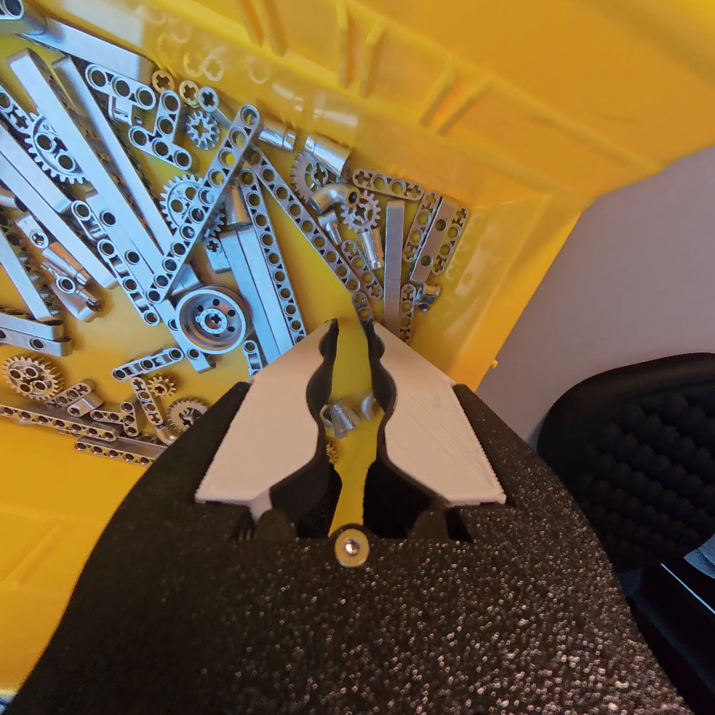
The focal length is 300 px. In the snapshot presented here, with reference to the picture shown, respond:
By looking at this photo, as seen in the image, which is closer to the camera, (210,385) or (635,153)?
(635,153)

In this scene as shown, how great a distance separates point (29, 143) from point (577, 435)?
0.954 feet

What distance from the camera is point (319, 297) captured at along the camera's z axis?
15.0 cm

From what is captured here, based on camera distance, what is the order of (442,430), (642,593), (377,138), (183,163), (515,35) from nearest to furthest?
1. (515,35)
2. (442,430)
3. (377,138)
4. (183,163)
5. (642,593)

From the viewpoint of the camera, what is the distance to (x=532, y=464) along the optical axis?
71mm

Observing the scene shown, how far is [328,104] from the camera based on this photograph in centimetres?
9.2

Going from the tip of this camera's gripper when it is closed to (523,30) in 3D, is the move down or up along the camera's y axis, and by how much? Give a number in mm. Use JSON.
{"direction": "up", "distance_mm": 38}

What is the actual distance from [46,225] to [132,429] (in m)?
0.105

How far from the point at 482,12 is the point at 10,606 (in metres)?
0.218

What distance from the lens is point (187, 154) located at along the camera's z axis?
11.8 cm

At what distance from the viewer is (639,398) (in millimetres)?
165

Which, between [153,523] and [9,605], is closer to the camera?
[153,523]

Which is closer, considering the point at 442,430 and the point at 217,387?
the point at 442,430

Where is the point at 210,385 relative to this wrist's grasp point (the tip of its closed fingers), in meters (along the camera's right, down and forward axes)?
(-0.081, 0.030, 0.013)

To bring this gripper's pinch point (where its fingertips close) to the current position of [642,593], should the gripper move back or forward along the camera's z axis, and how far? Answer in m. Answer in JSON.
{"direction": "forward", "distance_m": 0.218}

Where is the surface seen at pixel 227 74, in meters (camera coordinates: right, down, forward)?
(-0.043, -0.094, 0.100)

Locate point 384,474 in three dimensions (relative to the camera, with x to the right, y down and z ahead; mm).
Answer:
(7, 29, 74)

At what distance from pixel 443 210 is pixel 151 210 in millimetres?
123

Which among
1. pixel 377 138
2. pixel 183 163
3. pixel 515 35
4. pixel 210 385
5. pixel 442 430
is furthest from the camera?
pixel 210 385

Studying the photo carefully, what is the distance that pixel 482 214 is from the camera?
12.7cm

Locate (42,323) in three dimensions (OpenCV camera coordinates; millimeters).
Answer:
(-148, -16, 141)

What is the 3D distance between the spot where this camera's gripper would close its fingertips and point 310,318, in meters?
0.025

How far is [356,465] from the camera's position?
187 mm

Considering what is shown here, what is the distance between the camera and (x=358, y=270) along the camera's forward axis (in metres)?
0.144

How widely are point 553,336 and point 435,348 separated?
0.083 meters

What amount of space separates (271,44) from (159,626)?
120mm

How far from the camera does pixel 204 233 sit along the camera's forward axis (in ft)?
0.421
